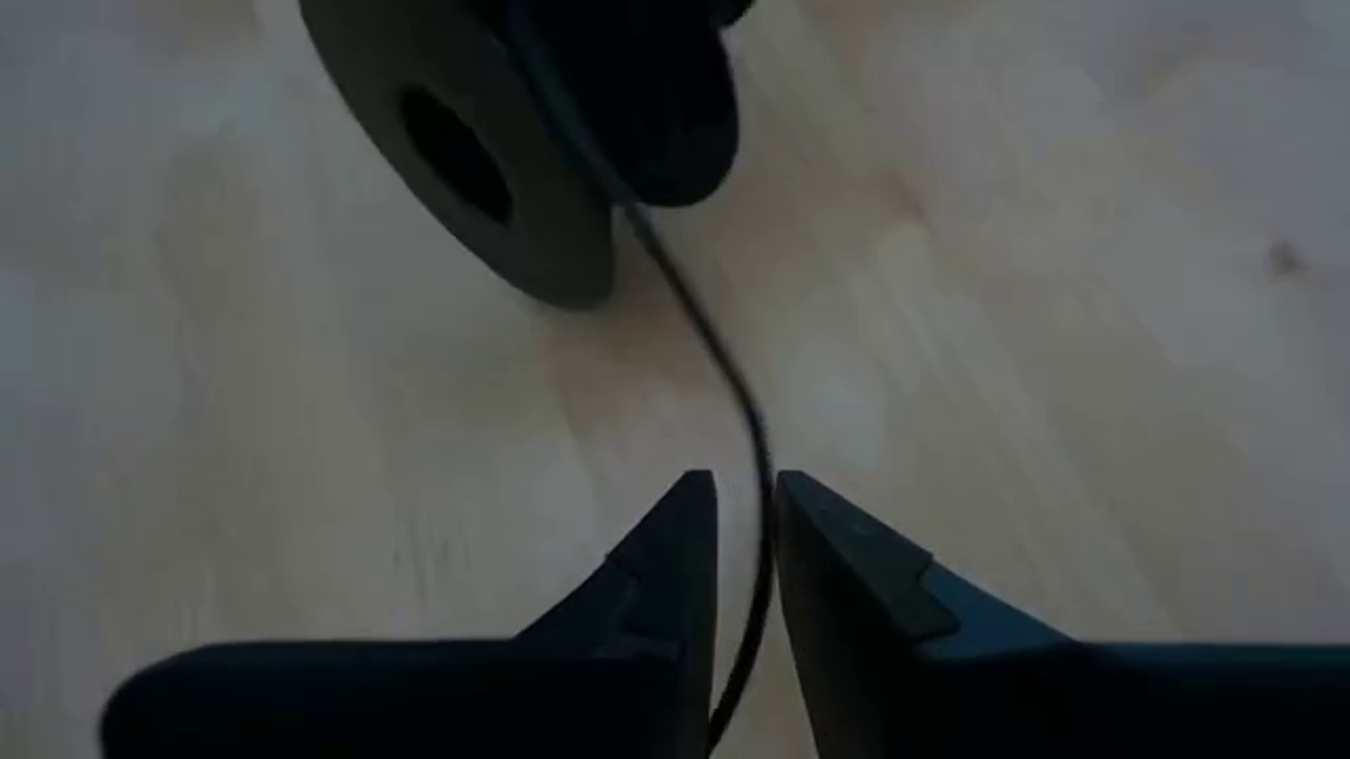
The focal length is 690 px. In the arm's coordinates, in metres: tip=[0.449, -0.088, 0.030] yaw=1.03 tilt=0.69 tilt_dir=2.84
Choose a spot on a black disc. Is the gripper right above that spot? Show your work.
Black disc: at (528, 230)
Where the gripper would land: (759, 517)
Error right in the image ≈ -0.037 m
Error up in the image ≈ 0.049 m
Image right, in the arm's axes = (cos(yaw), sin(yaw)) = (cos(1.03), sin(1.03)) = (0.515, 0.857)
Image up, in the arm's axes = (-sin(yaw), cos(yaw)) = (-0.857, 0.515)
Move = error right × image right + error up × image up = -0.037 × (0.515, 0.857) + 0.049 × (-0.857, 0.515) = (-0.061, -0.006) m
Goal = tip + move = (0.449, -0.088) + (-0.061, -0.006) = (0.388, -0.094) m
Length of the move = √((-0.061)² + (-0.006)²) = 0.061 m
Lined up (within 0.02 m)? 0.061 ≥ 0.02, so no
